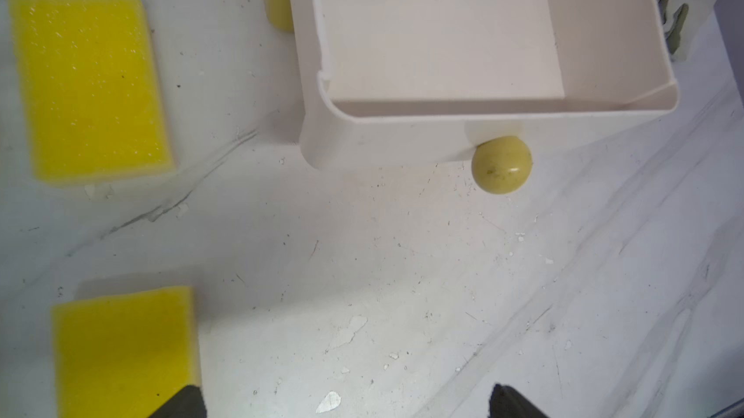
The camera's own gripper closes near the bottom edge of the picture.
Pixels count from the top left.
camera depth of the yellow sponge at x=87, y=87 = 18.1 centimeters
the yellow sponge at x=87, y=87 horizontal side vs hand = Left
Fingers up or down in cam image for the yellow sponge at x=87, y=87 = Up
